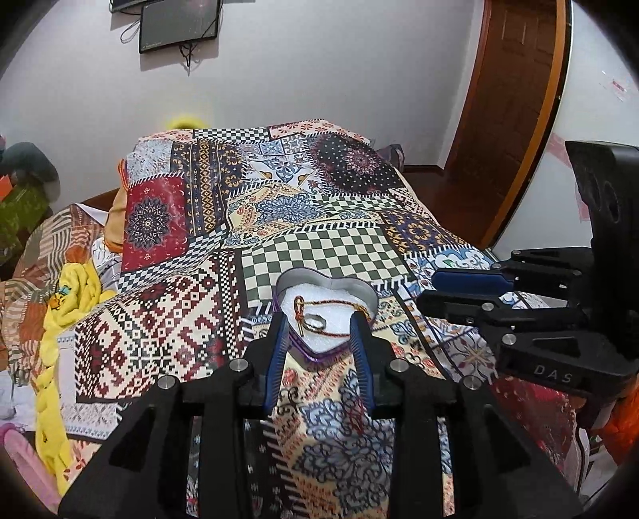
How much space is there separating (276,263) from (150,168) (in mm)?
425

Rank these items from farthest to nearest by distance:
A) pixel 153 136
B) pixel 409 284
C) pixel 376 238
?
pixel 153 136 > pixel 376 238 > pixel 409 284

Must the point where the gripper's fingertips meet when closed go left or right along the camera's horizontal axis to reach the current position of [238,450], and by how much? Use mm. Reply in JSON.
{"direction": "left", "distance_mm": 20}

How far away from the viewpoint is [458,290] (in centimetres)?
14.6

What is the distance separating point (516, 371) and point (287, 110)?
1488 millimetres

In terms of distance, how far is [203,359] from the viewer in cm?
20.2

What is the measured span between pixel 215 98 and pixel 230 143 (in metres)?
0.695

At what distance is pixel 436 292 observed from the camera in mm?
137

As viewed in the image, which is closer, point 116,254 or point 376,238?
point 376,238

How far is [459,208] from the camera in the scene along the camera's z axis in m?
1.719

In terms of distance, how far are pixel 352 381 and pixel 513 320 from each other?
0.145m

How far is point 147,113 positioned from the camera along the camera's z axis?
872mm

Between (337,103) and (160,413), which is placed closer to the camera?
(160,413)

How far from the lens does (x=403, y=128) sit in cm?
160.8

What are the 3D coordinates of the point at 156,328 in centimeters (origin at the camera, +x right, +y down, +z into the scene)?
(-16.7, 7.3, 20.3)

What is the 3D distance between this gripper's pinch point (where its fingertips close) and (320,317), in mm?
88

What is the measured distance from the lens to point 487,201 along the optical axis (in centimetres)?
155.9

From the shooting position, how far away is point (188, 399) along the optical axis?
6.0cm

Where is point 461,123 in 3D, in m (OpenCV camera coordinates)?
(1.195, -1.140, 1.600)

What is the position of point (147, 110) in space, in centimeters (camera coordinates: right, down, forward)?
(-89.3, -76.0, 86.2)

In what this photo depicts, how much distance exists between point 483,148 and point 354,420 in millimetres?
2066

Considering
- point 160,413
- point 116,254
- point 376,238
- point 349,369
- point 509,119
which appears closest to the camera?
point 160,413

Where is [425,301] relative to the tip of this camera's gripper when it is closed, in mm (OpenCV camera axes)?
(65, -8, 10)

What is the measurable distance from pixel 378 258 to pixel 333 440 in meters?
0.230

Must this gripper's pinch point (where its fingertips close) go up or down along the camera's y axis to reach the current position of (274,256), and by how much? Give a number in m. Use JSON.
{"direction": "up", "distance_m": 0.035}

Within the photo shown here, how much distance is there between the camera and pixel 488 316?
0.327 feet

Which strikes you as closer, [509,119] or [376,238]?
[376,238]
